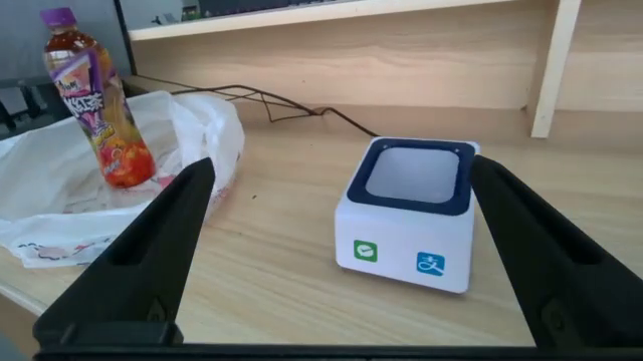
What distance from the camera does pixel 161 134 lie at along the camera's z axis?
487mm

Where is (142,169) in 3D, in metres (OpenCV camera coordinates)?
(-0.249, -0.013, 0.458)

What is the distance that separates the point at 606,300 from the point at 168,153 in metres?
0.52

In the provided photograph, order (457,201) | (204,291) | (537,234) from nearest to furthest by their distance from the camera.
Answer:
(537,234)
(457,201)
(204,291)

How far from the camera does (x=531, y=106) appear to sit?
441 mm

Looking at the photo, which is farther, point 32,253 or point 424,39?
point 424,39

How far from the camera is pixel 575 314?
2.75 inches

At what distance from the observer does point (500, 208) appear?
102 millimetres

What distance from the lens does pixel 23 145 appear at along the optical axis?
41.6cm

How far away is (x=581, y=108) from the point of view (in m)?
0.46

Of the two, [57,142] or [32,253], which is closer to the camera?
[32,253]

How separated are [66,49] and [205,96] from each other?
160 millimetres

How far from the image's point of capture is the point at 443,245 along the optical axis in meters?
0.22

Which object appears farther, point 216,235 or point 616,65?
point 616,65

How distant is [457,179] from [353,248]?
0.312 feet

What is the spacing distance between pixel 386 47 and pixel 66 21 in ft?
1.45

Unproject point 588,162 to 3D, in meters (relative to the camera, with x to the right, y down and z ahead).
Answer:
(0.291, -0.018, 0.355)

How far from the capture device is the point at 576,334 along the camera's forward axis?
0.229ft

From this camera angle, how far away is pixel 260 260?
0.30m

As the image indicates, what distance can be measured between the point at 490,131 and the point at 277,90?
417 mm

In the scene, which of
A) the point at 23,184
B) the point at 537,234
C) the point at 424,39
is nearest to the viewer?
the point at 537,234

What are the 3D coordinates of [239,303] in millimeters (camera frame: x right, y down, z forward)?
(-64, 99, 261)

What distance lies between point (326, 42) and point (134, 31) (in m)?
0.38
